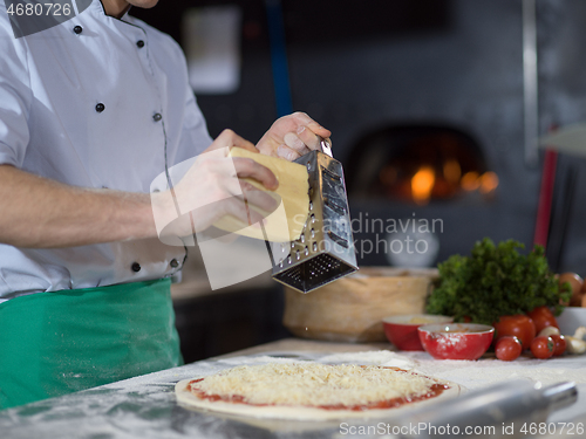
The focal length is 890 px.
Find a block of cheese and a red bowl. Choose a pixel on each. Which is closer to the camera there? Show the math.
Block of cheese: pixel (284, 193), depth ≈ 114.6 cm
Red bowl: pixel (456, 340), depth ≈ 132.9 cm
Compare the depths: 114.6 < 132.9
Closer to the camera: block of cheese
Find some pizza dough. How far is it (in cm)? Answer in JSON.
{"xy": [311, 390], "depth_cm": 108.0}
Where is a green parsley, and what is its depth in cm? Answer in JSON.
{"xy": [496, 283], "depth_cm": 144.5}
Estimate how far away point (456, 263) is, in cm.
147.8
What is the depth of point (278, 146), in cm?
134.3
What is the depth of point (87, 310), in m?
1.23
